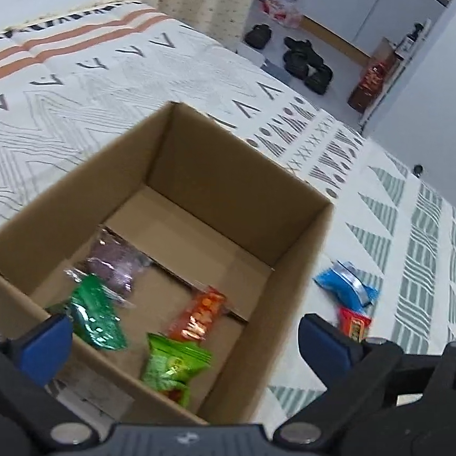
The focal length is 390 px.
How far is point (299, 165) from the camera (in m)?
0.49
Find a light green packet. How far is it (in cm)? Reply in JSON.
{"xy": [173, 364], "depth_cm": 22.5}
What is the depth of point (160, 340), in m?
0.24
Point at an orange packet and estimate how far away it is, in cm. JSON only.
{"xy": [199, 314], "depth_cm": 26.4}
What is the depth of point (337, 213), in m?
0.45
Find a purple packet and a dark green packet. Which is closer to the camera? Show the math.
Purple packet: at (115, 266), depth ~ 26.3 cm
Dark green packet: at (97, 314), depth ~ 21.8 cm
Compare the depths: 21.8 < 26.3
Closer to the camera: dark green packet
